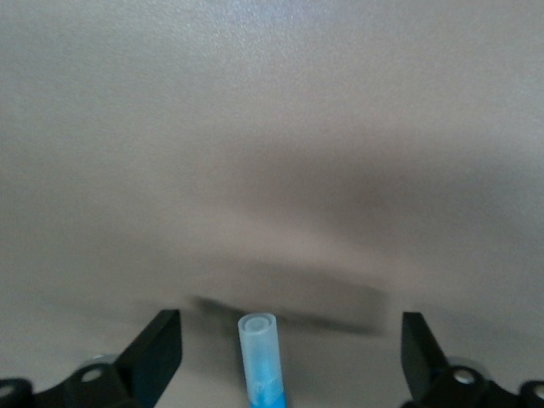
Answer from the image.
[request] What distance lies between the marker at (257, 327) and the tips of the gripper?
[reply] 16 millimetres
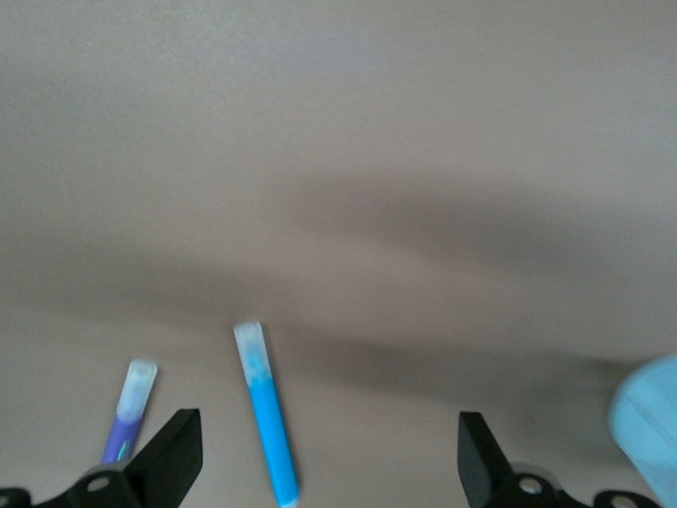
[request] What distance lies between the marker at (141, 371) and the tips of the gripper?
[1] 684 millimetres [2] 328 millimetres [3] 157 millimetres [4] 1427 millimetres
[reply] [3] 157 millimetres
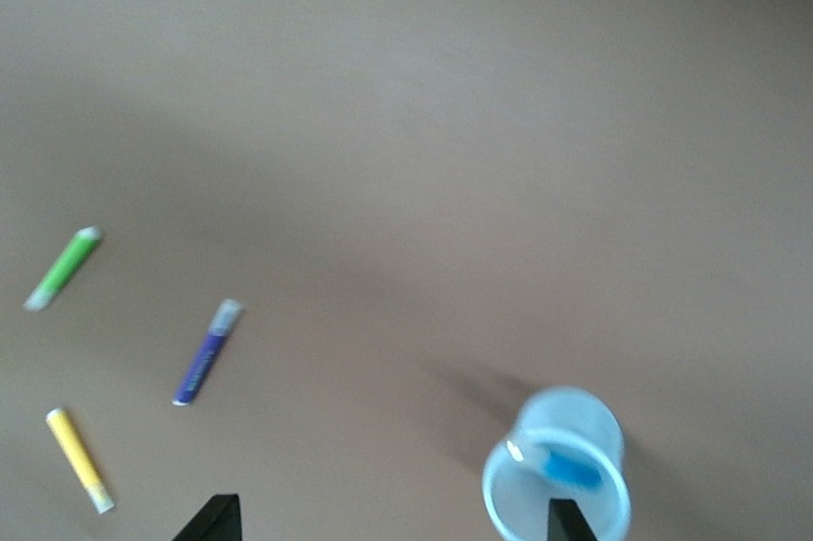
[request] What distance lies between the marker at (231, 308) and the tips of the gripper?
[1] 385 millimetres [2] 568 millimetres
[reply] [1] 385 millimetres
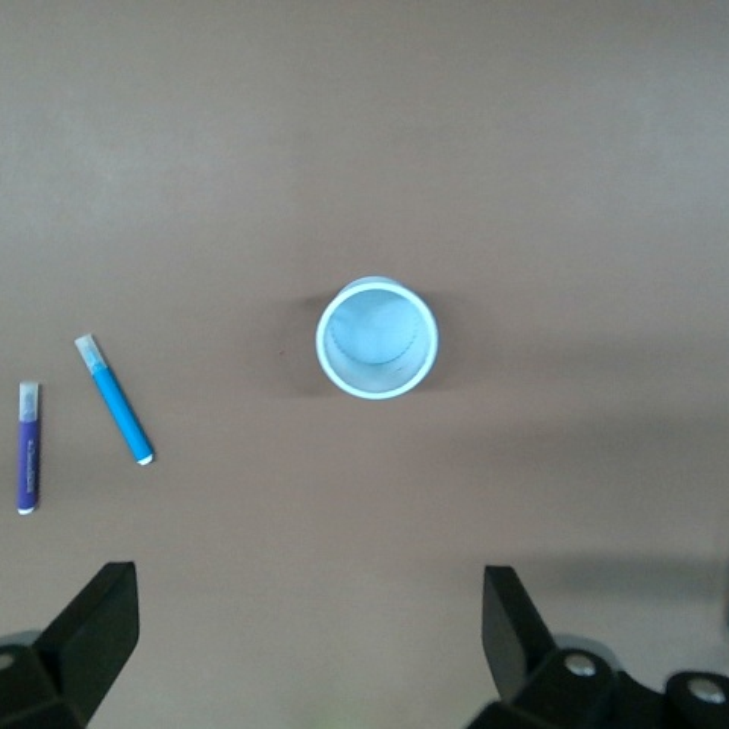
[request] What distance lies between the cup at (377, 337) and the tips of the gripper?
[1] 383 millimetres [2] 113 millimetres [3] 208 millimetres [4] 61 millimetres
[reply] [1] 383 millimetres
